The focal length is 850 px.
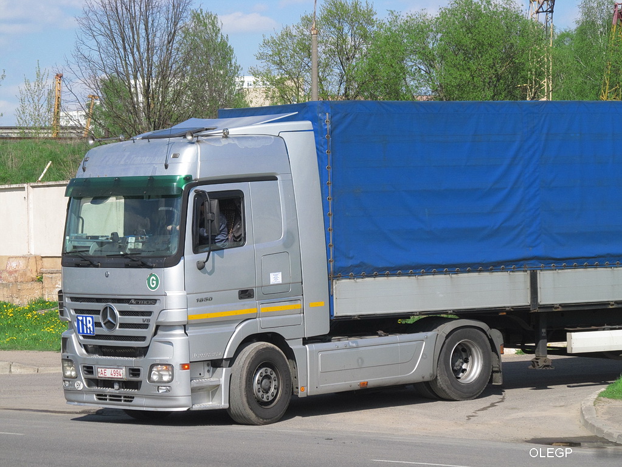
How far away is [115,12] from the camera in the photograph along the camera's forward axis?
23564mm

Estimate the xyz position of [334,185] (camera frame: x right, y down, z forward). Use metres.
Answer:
(0.28, -0.57, 10.11)

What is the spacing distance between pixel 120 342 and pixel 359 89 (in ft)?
150

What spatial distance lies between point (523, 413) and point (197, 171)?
488 centimetres

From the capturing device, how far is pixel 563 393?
1175 cm

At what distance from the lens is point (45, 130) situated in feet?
137

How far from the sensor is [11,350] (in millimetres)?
16486

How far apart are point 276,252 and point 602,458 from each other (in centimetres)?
403

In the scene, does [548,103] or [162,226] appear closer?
[162,226]

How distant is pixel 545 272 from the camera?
11.1m

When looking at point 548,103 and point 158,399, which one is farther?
point 548,103

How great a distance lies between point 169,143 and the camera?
9305 millimetres

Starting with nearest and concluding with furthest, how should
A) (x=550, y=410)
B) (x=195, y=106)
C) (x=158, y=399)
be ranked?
(x=158, y=399) → (x=550, y=410) → (x=195, y=106)

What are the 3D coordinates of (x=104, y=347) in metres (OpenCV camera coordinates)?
(-2.26, 1.25, 9.28)

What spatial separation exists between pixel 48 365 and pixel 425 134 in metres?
8.14

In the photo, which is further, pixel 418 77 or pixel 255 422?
pixel 418 77

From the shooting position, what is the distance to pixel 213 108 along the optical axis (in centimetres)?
2881

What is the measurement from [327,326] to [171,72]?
629 inches

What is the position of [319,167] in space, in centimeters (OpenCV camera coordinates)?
(10, -78, 1010)

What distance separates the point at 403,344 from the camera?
1047 centimetres

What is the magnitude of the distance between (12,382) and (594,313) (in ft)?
29.6

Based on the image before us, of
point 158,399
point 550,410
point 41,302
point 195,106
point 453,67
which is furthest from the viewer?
point 453,67

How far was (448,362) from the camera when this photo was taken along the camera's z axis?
35.6 feet
